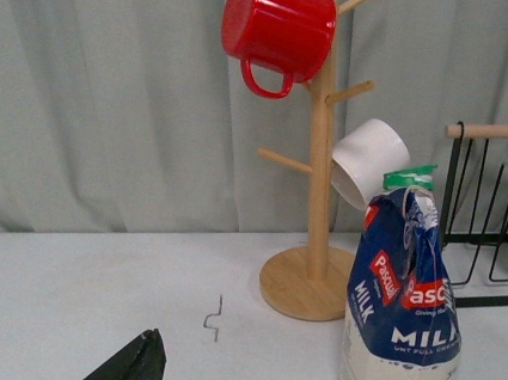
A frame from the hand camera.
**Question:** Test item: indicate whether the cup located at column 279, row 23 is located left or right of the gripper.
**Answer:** left

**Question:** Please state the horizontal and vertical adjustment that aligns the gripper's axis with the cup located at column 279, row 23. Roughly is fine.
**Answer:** 0.03 metres left / 0.03 metres up

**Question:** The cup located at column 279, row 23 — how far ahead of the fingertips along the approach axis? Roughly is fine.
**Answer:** 0.30 metres

